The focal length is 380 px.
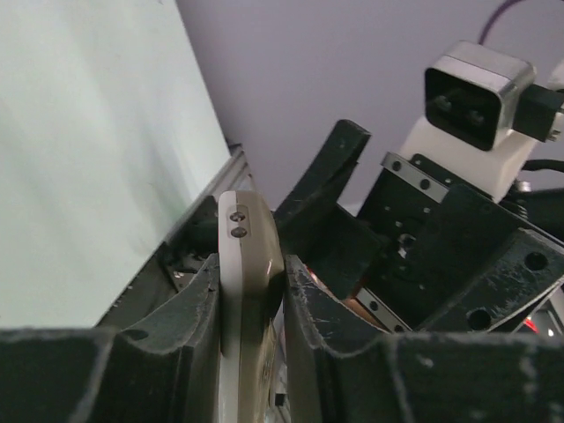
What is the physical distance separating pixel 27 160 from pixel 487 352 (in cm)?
42.4

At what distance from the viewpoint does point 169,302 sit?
0.304 feet

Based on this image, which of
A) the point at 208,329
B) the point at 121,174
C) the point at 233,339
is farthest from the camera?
the point at 121,174

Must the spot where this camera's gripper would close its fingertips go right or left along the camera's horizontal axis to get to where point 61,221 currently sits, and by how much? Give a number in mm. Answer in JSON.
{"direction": "left", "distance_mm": 222}

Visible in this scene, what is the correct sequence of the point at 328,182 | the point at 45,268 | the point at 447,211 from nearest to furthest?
the point at 447,211
the point at 328,182
the point at 45,268

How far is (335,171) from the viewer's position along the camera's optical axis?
0.221m

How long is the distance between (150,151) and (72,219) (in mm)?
178

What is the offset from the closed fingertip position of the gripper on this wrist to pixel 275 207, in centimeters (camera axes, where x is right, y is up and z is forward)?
(-0.8, 2.9, 77.5)

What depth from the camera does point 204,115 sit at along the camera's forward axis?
2.358ft

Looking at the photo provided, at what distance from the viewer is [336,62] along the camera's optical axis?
2.368 ft

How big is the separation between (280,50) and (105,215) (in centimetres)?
47.3

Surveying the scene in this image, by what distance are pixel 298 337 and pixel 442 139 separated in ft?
0.548

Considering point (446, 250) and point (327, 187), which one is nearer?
point (446, 250)

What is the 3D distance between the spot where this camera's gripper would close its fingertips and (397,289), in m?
0.112

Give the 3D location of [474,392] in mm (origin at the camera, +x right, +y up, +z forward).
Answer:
(15, -15, 31)

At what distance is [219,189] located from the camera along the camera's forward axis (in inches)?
28.95

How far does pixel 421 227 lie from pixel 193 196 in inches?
19.26

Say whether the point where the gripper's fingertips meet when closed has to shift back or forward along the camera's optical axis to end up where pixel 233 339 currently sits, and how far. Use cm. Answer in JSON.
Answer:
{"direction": "back", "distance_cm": 3.2}

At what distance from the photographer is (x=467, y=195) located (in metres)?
0.192

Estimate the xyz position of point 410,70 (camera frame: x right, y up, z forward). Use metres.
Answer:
(0.234, 0.258, 0.707)

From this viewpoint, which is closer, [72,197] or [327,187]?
[327,187]

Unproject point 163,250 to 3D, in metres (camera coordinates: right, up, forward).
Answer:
(-0.172, -0.057, 0.539)

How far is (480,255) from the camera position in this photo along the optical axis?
188 millimetres

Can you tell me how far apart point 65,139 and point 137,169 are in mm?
119

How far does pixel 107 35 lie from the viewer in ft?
1.601

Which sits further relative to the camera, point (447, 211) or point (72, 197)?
point (72, 197)

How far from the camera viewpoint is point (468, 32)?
658mm
